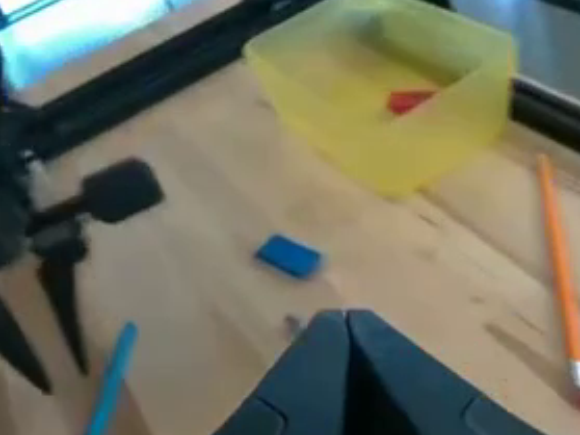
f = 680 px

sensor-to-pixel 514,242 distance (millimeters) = 406
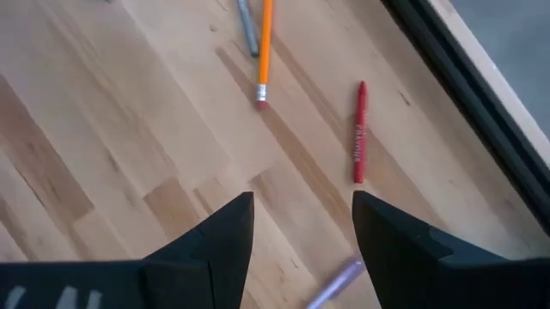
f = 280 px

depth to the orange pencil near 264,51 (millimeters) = 242
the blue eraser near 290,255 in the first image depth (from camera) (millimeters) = 441
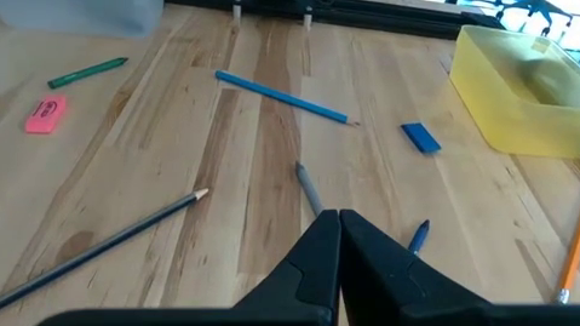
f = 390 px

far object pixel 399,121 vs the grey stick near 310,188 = pixel 399,121
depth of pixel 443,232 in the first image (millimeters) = 428
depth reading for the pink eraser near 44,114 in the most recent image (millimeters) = 370
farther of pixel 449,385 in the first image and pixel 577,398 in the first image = pixel 577,398 in the first image
